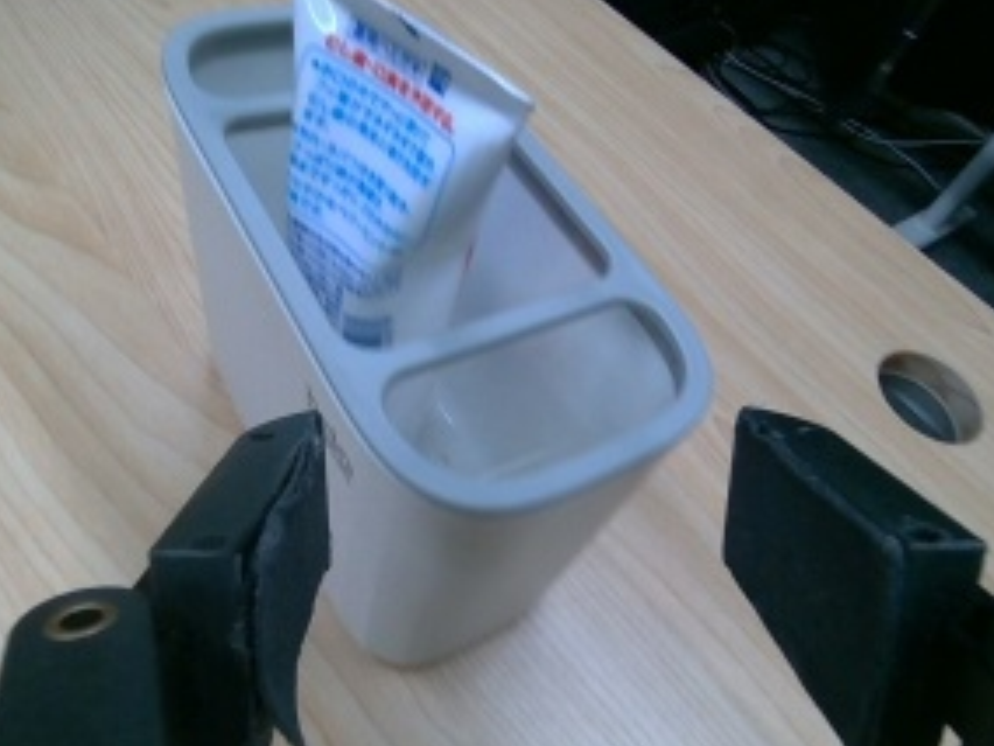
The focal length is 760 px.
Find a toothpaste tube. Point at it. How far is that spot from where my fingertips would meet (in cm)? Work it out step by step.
Where the fingertips would meet: pixel (527, 453), depth: about 11.2 cm
Toothpaste tube: pixel (411, 117), depth: about 14.8 cm
Forward = object depth - fingertip depth = 14.8 - 11.2 = 3.6 cm
Right of the fingertips: about -2.0 cm
Down from the fingertips: about -6.4 cm
Total distance = sqrt(forward^2 + right^2 + down^2) = sqrt(3.6^2 + (-2.0)^2 + (-6.4)^2) = 7.6 cm
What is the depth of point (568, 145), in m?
0.381
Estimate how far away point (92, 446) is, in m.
0.242
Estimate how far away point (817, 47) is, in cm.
177.4
